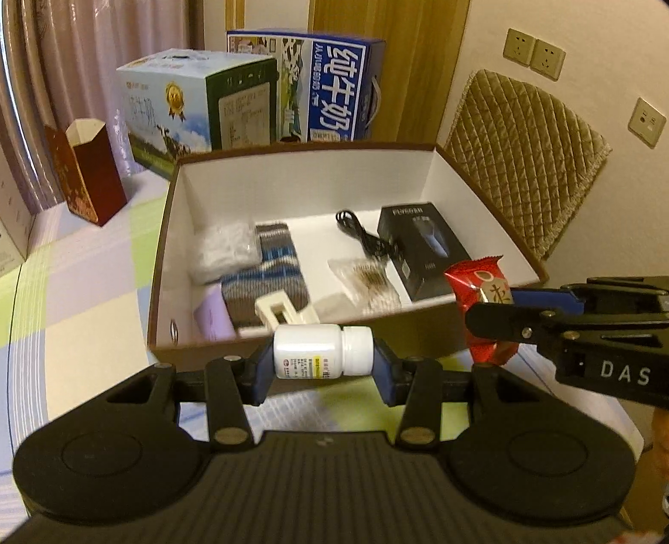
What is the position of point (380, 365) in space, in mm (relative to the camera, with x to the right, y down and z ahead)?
(19, 38, 124)

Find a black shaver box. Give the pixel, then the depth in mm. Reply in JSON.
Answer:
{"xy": [423, 250], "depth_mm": 359}

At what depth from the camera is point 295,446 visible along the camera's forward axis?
0.058 metres

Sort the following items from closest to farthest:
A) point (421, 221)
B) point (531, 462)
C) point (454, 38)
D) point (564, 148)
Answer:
point (531, 462), point (421, 221), point (564, 148), point (454, 38)

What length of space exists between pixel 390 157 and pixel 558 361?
1.151 feet

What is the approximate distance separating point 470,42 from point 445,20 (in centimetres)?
11.5

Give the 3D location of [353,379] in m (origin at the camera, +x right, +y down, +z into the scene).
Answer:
(0.019, 0.104, 0.298)

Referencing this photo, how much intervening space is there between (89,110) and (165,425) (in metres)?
1.376

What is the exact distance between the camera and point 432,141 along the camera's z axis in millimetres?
940

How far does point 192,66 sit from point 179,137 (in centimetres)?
10.4

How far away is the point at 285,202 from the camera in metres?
0.410

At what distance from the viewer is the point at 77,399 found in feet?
0.761

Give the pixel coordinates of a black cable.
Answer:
[363, 235]

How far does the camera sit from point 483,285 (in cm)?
16.0

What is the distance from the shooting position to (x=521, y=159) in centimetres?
66.8

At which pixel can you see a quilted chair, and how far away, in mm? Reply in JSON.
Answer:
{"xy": [526, 153], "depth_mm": 650}

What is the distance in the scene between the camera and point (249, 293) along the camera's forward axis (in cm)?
32.1

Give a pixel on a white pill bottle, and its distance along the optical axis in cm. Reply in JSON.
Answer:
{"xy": [321, 350], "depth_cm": 13.5}

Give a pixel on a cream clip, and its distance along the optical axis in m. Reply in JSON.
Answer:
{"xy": [282, 310], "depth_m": 0.301}

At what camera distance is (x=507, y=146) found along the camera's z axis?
68.7cm

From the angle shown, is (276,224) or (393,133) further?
(393,133)

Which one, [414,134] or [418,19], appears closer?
[418,19]

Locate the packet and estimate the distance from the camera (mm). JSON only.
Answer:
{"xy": [478, 286], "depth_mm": 159}
